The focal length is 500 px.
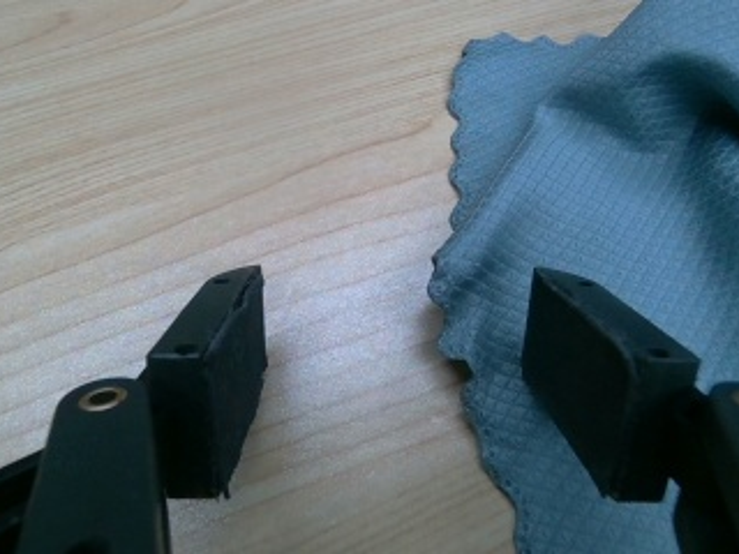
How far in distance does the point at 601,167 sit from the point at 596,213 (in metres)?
0.02

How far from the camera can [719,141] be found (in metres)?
0.14

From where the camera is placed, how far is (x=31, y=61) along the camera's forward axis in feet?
0.50

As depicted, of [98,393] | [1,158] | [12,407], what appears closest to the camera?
[98,393]

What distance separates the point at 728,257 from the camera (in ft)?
0.35

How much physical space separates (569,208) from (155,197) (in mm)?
102

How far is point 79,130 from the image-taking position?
0.14 metres

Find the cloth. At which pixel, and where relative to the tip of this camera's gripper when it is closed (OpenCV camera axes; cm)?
(666, 174), offset (7.4, -3.4, 2.3)

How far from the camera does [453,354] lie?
3.93 inches

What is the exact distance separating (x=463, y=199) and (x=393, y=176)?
0.063ft

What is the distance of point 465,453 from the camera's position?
0.10 metres

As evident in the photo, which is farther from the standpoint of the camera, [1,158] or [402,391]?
[1,158]

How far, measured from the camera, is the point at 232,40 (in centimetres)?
16.2

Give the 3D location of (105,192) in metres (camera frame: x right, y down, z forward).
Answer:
(-0.070, -0.022, 0.128)

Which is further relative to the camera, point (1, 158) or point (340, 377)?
point (1, 158)

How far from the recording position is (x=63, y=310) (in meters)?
0.11

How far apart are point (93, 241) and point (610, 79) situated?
139 mm

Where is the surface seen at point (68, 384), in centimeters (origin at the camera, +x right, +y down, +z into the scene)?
(-6.3, 2.3, 10.1)
